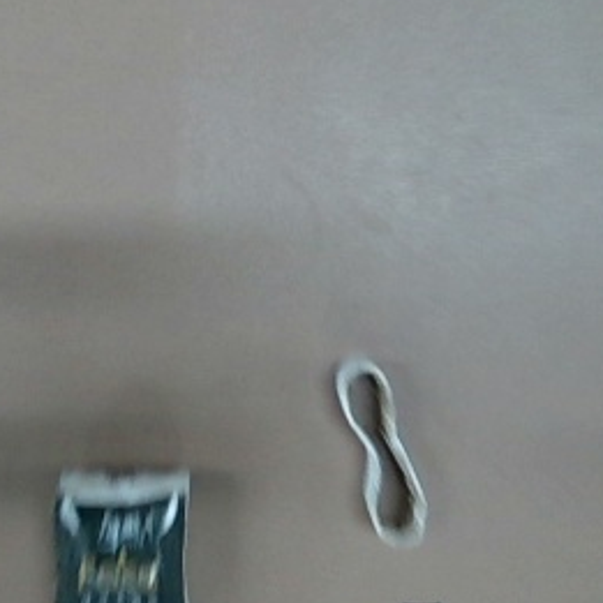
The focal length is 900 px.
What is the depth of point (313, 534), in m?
0.37
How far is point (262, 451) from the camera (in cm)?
36.7
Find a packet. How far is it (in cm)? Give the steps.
Pixel: (123, 569)
Edges: (54, 578), (185, 578)
Apparent span = 185 − 54 = 131 px
Real span ≈ 5.2 cm
Depth = focal length × real span / apparent span = 900 × 5.2 / 131 = 35.7 cm
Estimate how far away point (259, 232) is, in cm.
35.7
